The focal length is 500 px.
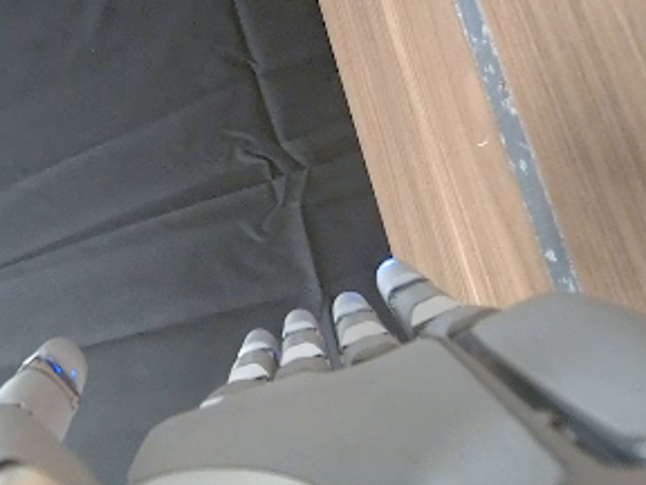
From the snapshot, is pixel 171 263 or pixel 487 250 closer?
pixel 487 250

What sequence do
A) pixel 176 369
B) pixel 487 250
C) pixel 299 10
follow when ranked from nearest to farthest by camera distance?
1. pixel 487 250
2. pixel 176 369
3. pixel 299 10

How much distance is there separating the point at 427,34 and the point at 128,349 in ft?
1.162

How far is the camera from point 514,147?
0.842ft

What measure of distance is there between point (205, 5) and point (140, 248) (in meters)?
0.260

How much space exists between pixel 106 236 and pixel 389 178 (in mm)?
280

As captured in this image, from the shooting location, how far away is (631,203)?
0.650ft

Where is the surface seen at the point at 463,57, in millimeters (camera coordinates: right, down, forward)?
(64, -84, 280)

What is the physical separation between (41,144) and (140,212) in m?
0.145

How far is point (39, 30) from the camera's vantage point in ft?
1.745

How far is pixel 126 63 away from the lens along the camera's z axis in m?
0.527

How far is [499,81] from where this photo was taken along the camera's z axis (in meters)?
0.254

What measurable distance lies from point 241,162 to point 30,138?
0.246 meters

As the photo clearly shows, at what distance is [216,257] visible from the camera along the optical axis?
489 millimetres

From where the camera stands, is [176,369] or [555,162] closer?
[555,162]

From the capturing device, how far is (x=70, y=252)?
0.480 m

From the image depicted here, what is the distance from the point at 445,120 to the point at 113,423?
374 mm

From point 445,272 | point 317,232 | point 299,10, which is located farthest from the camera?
point 299,10

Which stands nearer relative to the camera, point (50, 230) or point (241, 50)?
point (50, 230)

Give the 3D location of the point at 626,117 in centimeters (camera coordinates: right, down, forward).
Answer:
(8.9, -3.5, 19.0)

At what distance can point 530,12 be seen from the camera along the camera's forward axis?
0.220m

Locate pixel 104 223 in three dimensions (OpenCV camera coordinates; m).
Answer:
(-0.230, -0.019, 0.488)

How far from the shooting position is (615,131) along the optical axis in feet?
0.642
